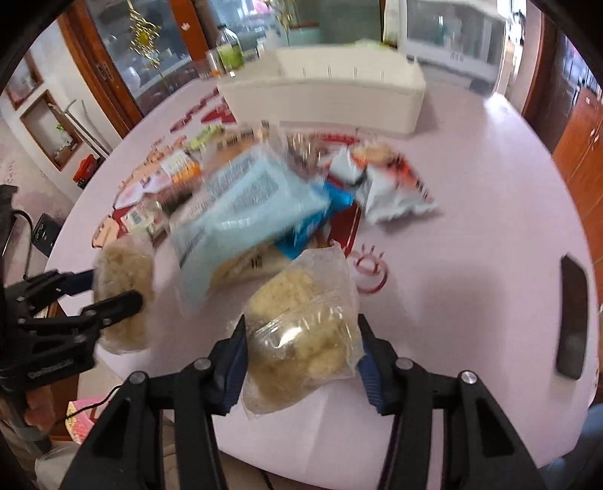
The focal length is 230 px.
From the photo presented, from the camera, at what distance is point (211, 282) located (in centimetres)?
18.6

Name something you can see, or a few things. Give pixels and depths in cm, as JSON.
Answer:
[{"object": "white bin", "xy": [324, 94], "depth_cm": 24.9}, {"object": "pink worktop", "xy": [471, 234], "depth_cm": 19.7}]

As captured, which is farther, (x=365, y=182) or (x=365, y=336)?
(x=365, y=182)

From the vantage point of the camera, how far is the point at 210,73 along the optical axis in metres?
0.551

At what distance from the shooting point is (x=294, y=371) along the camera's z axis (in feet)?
0.296

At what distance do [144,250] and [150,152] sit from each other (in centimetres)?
37.6

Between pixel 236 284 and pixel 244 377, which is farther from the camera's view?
pixel 236 284

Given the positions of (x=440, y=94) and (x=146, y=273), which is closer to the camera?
(x=146, y=273)

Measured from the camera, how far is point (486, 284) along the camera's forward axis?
17.2cm

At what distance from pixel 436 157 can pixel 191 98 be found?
2.142 feet

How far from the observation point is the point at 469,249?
19.0 centimetres

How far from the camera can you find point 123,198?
0.321 m

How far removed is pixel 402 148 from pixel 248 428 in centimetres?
36.1

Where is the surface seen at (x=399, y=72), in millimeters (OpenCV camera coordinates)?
(202, -387, 328)

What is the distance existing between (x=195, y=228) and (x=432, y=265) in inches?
8.25

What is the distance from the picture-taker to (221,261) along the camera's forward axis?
0.171 meters

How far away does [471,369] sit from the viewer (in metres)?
0.143

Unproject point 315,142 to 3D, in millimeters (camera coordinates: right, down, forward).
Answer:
(15, -141, 252)
